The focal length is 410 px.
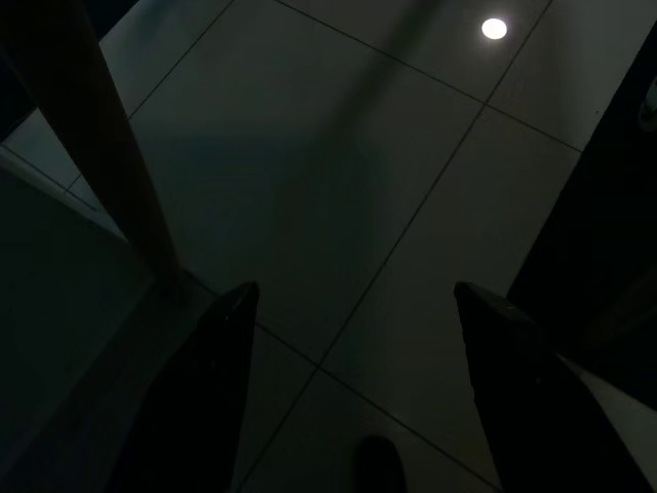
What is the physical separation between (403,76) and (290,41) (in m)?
0.25

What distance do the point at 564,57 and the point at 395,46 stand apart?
0.34 metres

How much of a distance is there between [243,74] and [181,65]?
140 millimetres

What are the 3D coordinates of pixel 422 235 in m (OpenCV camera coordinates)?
(0.167, -0.019, 0.734)

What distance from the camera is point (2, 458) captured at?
580 millimetres

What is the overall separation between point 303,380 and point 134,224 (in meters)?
0.40

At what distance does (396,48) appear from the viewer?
0.84 m

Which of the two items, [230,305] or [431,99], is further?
[431,99]

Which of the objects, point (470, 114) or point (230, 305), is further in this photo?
point (470, 114)

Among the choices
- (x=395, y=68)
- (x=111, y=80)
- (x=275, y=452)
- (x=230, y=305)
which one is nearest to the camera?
(x=230, y=305)

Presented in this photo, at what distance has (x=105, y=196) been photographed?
334mm

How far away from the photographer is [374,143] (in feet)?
2.61

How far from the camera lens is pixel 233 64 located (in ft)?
2.81

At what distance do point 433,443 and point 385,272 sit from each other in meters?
0.28

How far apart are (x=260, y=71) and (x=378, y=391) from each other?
666mm

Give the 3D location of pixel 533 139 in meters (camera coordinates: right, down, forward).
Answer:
(0.389, -0.203, 0.774)

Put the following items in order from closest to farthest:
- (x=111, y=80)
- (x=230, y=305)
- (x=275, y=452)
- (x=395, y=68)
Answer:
(x=230, y=305)
(x=111, y=80)
(x=275, y=452)
(x=395, y=68)

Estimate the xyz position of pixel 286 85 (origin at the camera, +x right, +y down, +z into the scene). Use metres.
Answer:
(-0.086, -0.329, 0.838)

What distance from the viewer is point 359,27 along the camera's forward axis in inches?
33.85

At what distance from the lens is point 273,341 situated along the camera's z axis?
0.70 metres

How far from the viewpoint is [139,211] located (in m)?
0.38

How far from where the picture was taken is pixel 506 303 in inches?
3.66

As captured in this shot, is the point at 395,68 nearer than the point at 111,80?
No
